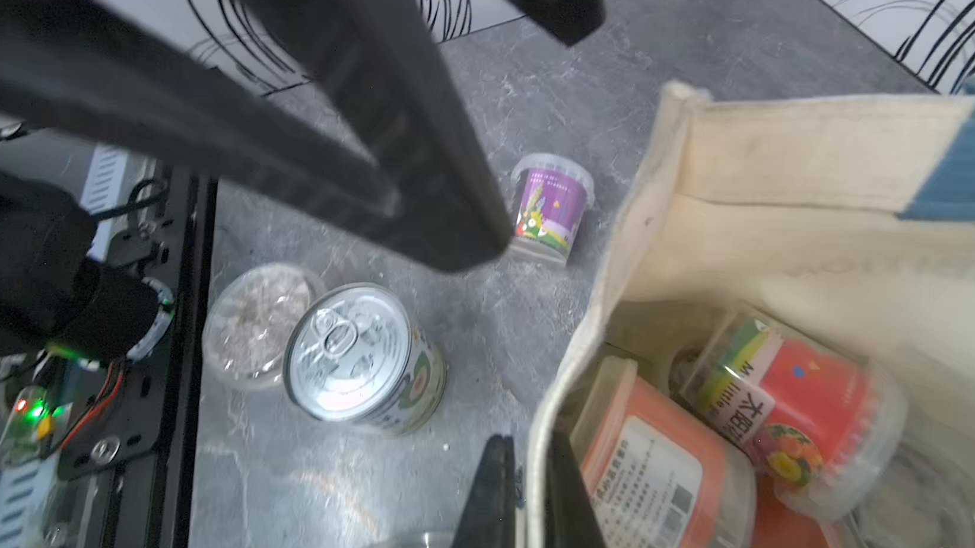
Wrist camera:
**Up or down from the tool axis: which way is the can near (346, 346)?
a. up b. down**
b

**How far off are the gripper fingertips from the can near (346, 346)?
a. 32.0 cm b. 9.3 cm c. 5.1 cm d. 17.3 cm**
d

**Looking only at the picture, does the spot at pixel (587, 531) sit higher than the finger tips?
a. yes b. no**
b

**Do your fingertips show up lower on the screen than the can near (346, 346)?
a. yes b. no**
a

